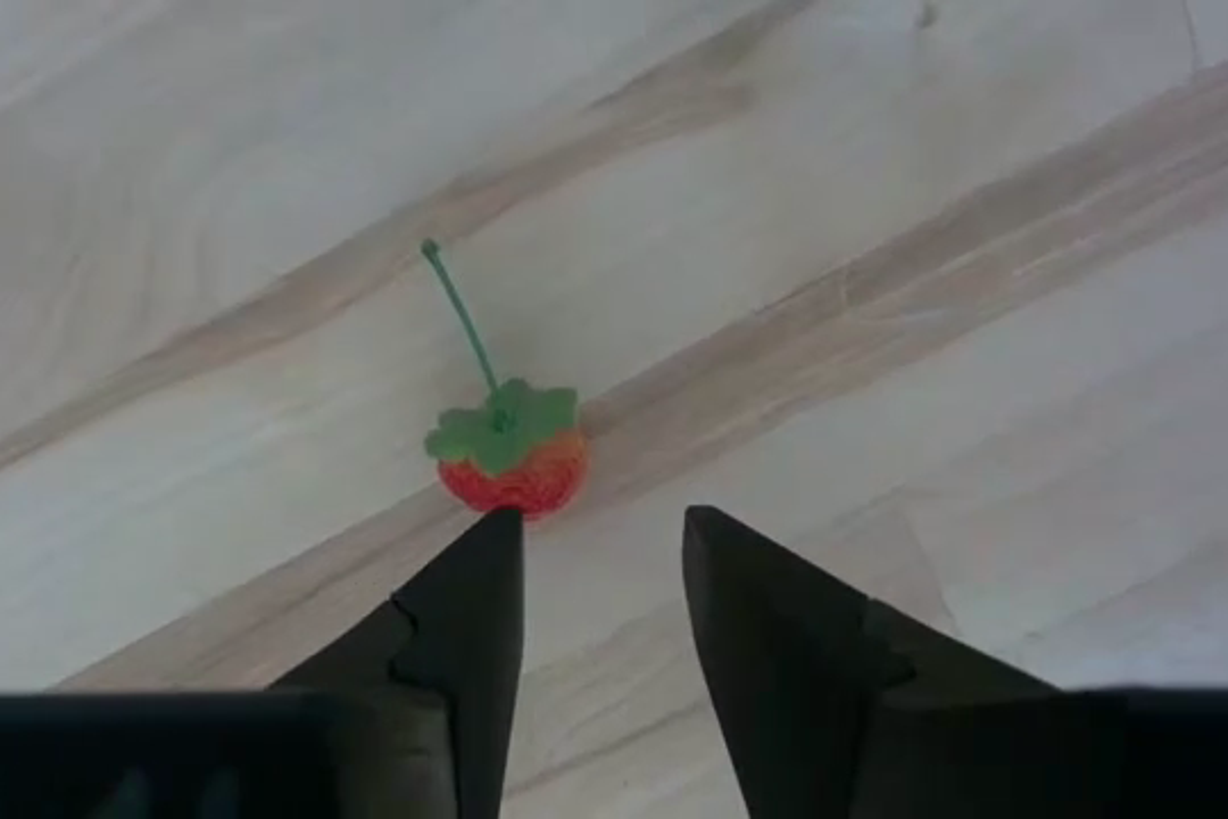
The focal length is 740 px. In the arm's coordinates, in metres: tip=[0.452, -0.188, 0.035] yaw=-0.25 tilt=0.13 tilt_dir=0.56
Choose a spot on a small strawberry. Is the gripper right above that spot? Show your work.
Small strawberry: pixel (508, 444)
Spot straight below the gripper: (588, 489)
Offset right in the picture ≈ -0.015 m
Offset up in the picture ≈ 0.010 m
Picture right, in the arm's axes = (cos(yaw), sin(yaw)) = (cos(-0.25), sin(-0.25)) = (0.969, -0.247)
Picture up, in the arm's axes = (-sin(yaw), cos(yaw)) = (0.247, 0.969)
Move = offset right × picture right + offset up × picture up = -0.015 × (0.969, -0.247) + 0.010 × (0.247, 0.969) = (-0.012, 0.013) m
Target = tip + move = (0.452, -0.188) + (-0.012, 0.013) = (0.440, -0.175) m
Distance to move = √((-0.012)² + 0.013²) = 0.018 m
Lined up (within 0.02 m)? 0.018 < 0.02, so yes
